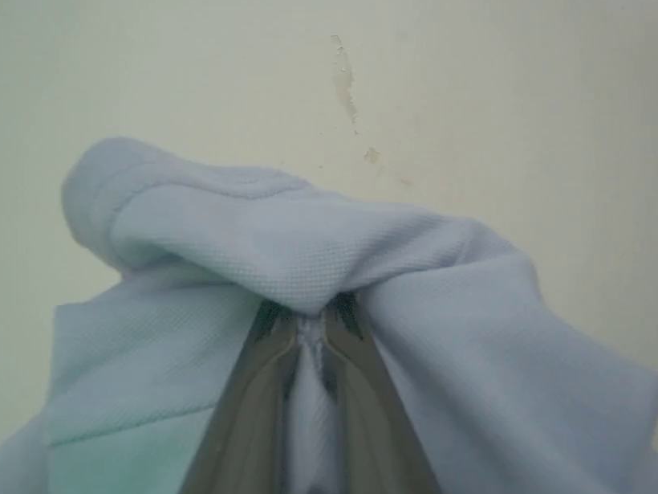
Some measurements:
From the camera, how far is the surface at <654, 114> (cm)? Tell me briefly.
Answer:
Seen from the camera, the surface at <654, 114> lies at a depth of 44.3 centimetres.
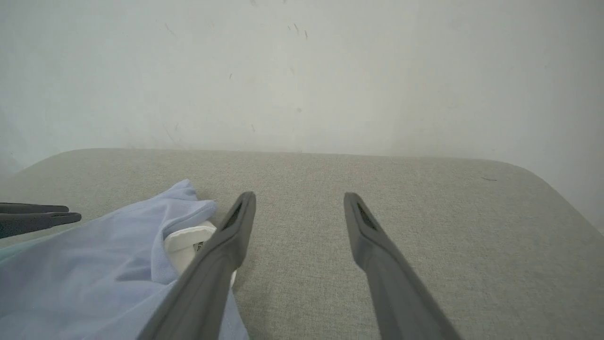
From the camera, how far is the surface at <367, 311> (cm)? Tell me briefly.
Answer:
Seen from the camera, the surface at <367, 311> lies at a depth of 19.2 centimetres.
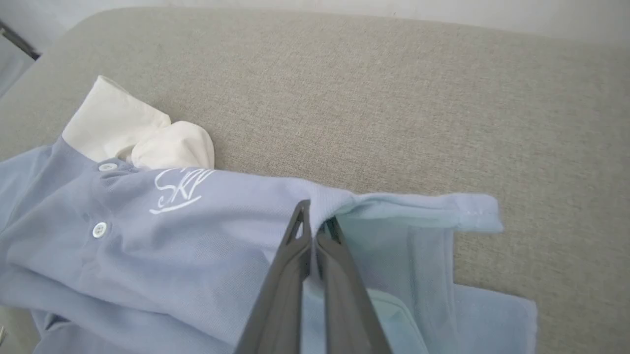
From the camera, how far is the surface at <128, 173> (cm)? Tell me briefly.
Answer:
Seen from the camera, the surface at <128, 173> lies at a depth of 17.3 centimetres.
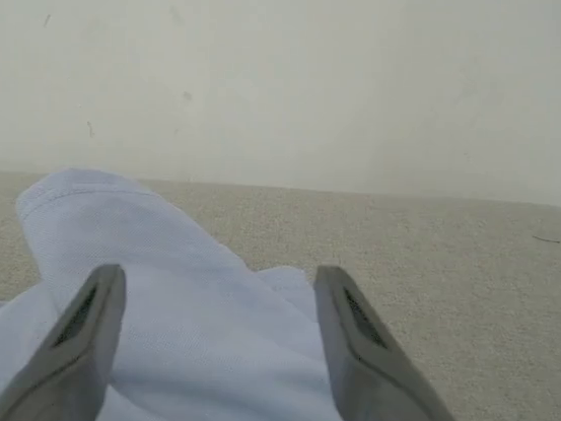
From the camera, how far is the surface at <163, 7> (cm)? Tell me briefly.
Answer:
Seen from the camera, the surface at <163, 7> lies at a depth of 51.1 centimetres.
